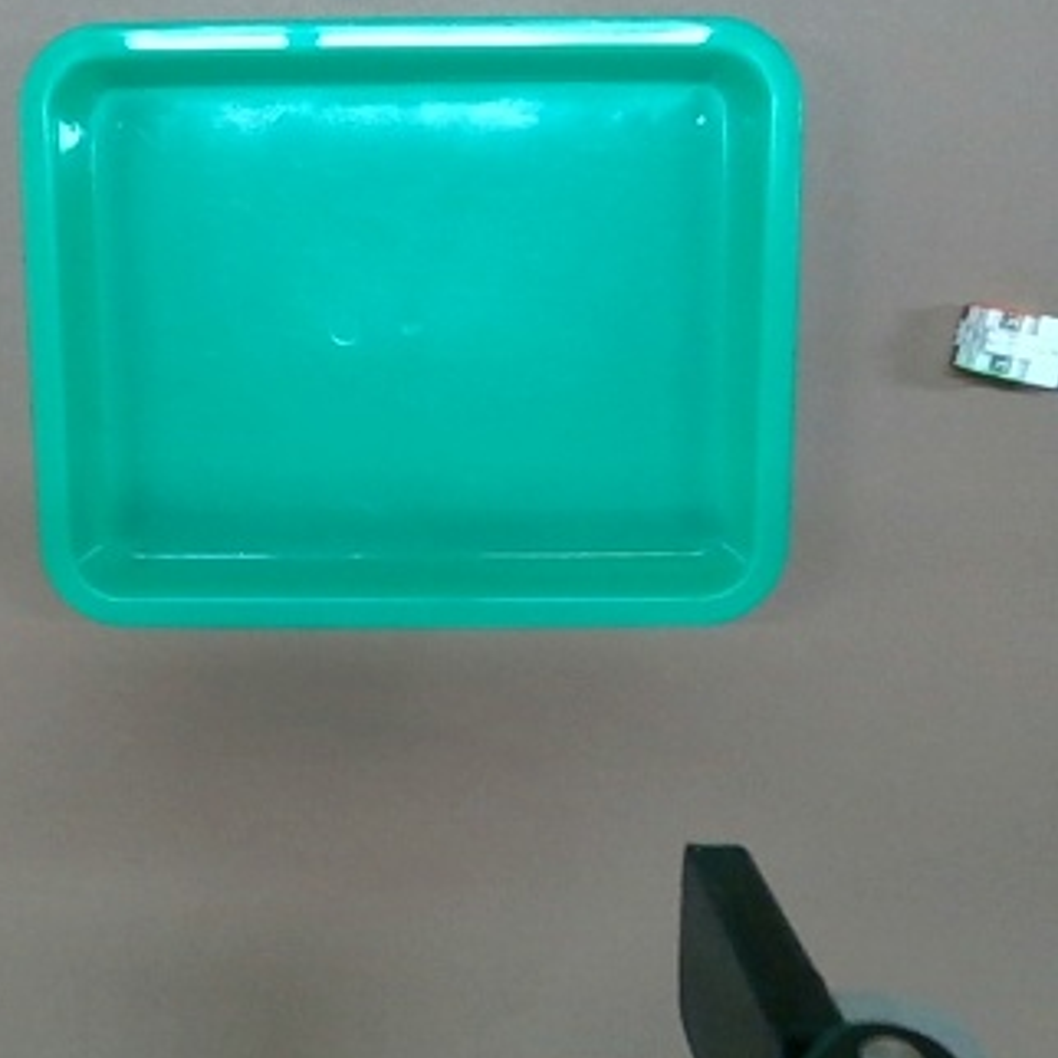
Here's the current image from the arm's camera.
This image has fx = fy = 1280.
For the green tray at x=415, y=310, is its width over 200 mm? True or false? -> True.
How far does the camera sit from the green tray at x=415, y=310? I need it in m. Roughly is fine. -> 0.58
